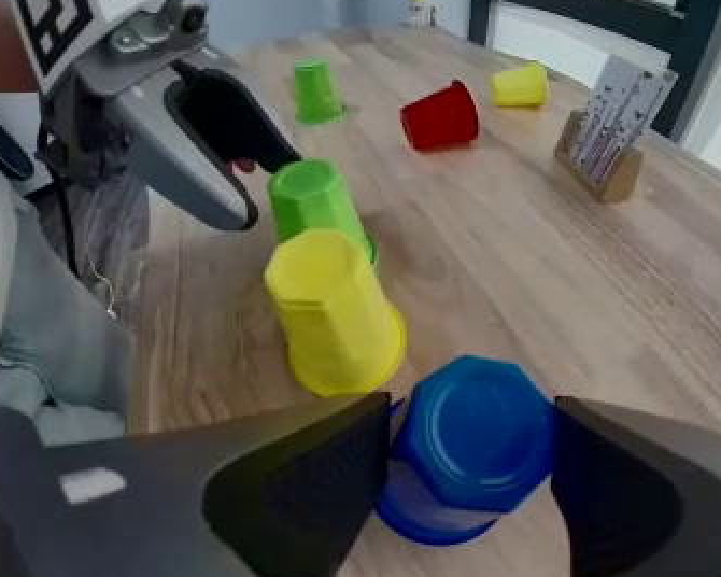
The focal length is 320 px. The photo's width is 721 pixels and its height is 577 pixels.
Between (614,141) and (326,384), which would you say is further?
(614,141)

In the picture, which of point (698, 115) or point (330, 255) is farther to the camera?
point (698, 115)

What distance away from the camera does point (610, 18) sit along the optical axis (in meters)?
0.49

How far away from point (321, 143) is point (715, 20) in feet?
2.58

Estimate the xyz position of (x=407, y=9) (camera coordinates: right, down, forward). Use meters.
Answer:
(0.105, -1.053, 0.972)

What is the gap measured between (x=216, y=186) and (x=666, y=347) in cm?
30.1

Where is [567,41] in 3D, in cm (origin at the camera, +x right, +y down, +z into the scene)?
(59.6, -77.7, 68.6)

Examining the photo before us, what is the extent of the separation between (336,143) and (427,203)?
167 mm

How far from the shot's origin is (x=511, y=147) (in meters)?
0.34

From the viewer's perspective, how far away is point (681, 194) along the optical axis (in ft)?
0.79

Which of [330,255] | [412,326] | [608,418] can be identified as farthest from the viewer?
[412,326]

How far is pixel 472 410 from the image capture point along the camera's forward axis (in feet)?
0.30

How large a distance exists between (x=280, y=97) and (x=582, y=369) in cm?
58.7

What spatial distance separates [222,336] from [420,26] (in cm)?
115.3

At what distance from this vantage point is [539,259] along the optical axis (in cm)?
22.9

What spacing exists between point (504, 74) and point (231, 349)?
48.7cm

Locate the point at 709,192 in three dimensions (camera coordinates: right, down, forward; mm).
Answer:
(422, -108, 235)

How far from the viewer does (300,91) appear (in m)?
0.41

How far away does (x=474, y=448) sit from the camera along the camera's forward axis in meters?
0.09

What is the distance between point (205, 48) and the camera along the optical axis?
0.19m

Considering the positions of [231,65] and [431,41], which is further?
[431,41]

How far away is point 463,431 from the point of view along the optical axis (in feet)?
0.29

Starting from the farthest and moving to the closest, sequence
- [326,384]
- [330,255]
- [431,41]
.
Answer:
[431,41] → [326,384] → [330,255]
